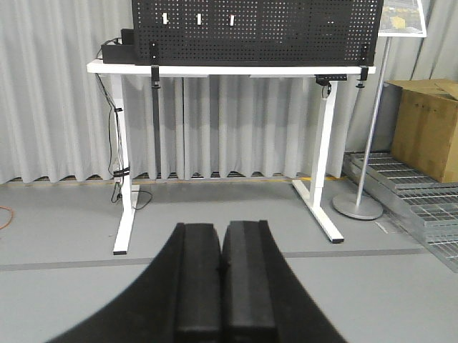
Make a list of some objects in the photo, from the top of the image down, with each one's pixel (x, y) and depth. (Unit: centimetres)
black perforated panel: [311, 33], 142.5 cm
black box: [124, 53], 137.8 cm
cardboard box: [426, 138], 200.1 cm
gray wire mesh tray: [396, 175], 203.5 cm
metal sign stand: [358, 206], 203.8 cm

